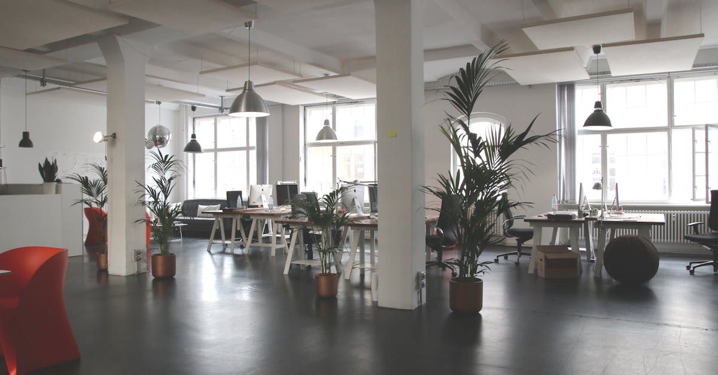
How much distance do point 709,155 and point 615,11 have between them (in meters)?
4.76

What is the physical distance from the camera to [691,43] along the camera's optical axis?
6535 mm

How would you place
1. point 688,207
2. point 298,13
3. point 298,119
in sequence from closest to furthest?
point 298,13
point 688,207
point 298,119

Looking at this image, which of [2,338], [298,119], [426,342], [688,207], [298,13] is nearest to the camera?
[2,338]

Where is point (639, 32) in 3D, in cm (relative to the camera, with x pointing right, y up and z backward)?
(398, 220, -754)

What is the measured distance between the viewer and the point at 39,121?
11102mm

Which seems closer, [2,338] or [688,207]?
[2,338]

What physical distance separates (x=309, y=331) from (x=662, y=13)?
580 cm

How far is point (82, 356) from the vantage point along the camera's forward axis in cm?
389

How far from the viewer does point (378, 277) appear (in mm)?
5328

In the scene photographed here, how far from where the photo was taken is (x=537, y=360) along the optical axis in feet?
12.1

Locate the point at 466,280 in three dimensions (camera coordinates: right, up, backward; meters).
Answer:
(1.03, -0.89, -5.08)

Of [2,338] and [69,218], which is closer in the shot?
[2,338]

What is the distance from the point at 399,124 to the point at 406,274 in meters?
1.44

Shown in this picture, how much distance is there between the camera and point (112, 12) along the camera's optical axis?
6727 millimetres

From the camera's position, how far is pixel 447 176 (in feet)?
36.7

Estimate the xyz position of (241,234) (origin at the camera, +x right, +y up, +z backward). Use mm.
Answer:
(-2349, -944, -10625)

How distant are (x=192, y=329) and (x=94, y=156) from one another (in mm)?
9178

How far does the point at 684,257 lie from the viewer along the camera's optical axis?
28.0ft

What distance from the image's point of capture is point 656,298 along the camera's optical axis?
5566 millimetres

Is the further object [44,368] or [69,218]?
[69,218]

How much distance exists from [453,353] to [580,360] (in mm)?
869

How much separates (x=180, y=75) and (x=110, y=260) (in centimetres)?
439
